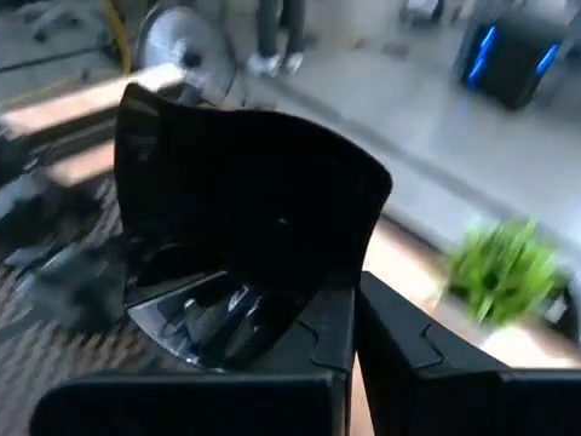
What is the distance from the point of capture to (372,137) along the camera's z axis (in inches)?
95.77

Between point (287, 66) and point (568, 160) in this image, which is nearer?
point (568, 160)

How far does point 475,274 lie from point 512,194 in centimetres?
207.5

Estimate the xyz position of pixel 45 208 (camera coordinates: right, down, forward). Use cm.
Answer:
(-19.2, -0.7, 32.3)

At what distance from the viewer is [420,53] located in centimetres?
340.1

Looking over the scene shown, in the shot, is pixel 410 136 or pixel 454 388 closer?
pixel 454 388

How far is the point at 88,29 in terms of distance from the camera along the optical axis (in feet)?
10.381

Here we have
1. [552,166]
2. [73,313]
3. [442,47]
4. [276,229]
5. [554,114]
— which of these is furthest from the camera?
[442,47]

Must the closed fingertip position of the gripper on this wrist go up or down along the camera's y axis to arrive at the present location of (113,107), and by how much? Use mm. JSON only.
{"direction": "up", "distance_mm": 221}

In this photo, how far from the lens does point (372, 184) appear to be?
105mm

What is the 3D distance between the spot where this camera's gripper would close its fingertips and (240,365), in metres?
0.052

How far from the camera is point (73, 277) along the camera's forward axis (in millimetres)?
289

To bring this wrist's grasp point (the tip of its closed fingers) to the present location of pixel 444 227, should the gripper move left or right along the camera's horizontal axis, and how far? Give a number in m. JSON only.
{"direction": "right", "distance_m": 0.759}

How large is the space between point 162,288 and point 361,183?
0.285 ft

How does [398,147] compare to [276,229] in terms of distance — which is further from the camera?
[398,147]

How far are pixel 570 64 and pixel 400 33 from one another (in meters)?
1.502

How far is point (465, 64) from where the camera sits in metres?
2.913

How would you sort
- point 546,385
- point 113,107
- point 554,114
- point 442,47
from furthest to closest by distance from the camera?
point 442,47 → point 554,114 → point 113,107 → point 546,385

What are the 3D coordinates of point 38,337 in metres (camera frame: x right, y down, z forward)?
(-0.177, 0.084, 0.289)

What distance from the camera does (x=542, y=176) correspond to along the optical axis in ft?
7.474

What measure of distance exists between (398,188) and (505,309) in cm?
181.3

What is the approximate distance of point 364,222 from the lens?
0.109 meters

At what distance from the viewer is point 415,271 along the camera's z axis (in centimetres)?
52.9

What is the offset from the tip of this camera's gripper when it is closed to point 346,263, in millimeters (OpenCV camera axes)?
(-2, -5, 8)

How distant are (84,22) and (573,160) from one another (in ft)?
12.164

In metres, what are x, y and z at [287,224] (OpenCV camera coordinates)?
(-0.001, 0.002, 0.121)

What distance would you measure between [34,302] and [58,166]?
1.382 feet
